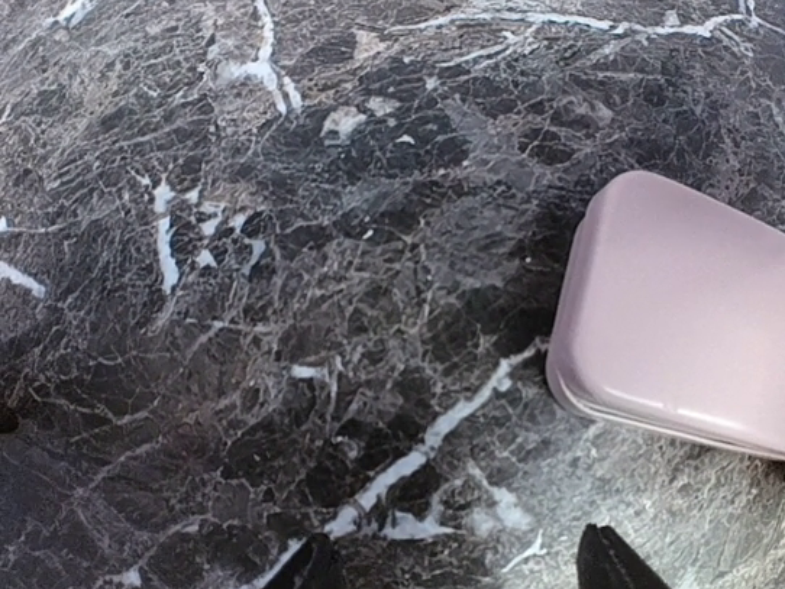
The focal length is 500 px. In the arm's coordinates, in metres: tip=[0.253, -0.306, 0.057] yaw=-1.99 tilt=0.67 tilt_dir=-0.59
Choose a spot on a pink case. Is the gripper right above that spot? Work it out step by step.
Pink case: at (706, 329)
Spot straight below the gripper: (441, 512)
Error right in the picture ≈ 0.070 m
Error up in the picture ≈ 0.049 m
Picture right, in the arm's axes = (cos(yaw), sin(yaw)) = (cos(-1.99), sin(-1.99)) = (-0.407, -0.913)
Picture up, in the arm's axes = (-sin(yaw), cos(yaw)) = (0.913, -0.407)
Move = error right × picture right + error up × picture up = 0.070 × (-0.407, -0.913) + 0.049 × (0.913, -0.407) = (0.016, -0.084) m
Target = tip + move = (0.253, -0.306) + (0.016, -0.084) = (0.269, -0.390) m
Distance to move = √(0.016² + (-0.084)²) = 0.086 m
Lined up (within 0.02 m)? 0.086 ≥ 0.02, so no
